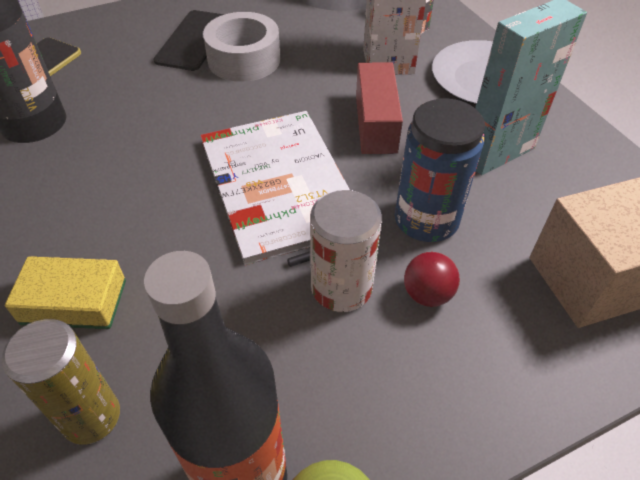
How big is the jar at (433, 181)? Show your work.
Actual size: about 16.0 cm
Endpoints: (419, 240), (454, 99)
Size in the image = sqrt((454 - 419)^2 + (240 - 99)^2) = 145 px
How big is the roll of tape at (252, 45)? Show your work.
Actual size: about 10.6 cm
Endpoints: (206, 49), (279, 44)
Size in the image = sqrt((279 - 206)^2 + (49 - 44)^2) = 73 px
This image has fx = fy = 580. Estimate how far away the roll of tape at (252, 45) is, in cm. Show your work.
Depth = focal length * actual size / size in the image = 580 * 10.6 / 73 = 84.2 cm
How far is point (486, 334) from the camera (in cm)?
58.8
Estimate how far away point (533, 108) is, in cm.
68.8
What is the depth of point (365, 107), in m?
0.729
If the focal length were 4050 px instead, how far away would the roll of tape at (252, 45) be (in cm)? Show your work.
Depth = focal length * actual size / size in the image = 4050 * 10.6 / 73 = 588.1 cm
